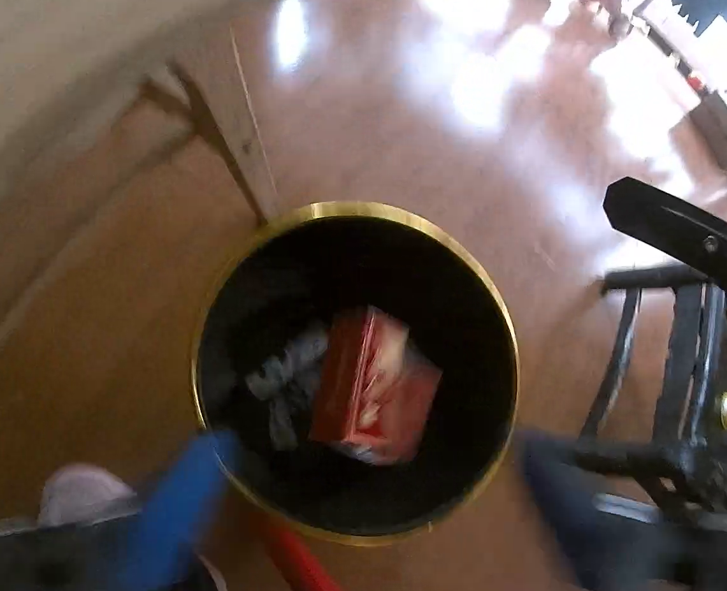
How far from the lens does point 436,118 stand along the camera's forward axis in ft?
2.558

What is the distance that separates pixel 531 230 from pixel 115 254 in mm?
763

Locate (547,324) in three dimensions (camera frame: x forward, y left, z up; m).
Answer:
(0.699, -0.355, -0.052)

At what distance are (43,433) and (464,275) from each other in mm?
574

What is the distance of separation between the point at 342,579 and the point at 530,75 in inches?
51.82

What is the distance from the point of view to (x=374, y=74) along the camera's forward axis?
2.541 ft

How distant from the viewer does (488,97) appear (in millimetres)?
867

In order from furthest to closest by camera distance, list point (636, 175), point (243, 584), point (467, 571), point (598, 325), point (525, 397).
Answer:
point (636, 175)
point (598, 325)
point (525, 397)
point (467, 571)
point (243, 584)

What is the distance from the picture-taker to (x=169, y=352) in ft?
1.604

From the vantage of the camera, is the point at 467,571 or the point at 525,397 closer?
the point at 467,571

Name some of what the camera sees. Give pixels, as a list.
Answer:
- black bin (247, 267)

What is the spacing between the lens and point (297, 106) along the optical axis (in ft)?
2.248

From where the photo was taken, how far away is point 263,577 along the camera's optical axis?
1.427 feet

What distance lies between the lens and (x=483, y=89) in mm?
873

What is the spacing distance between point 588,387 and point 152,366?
0.782m

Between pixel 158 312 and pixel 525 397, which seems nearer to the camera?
pixel 158 312

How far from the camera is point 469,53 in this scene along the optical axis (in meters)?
0.920

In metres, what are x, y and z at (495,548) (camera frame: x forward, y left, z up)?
(0.506, -0.213, -0.399)
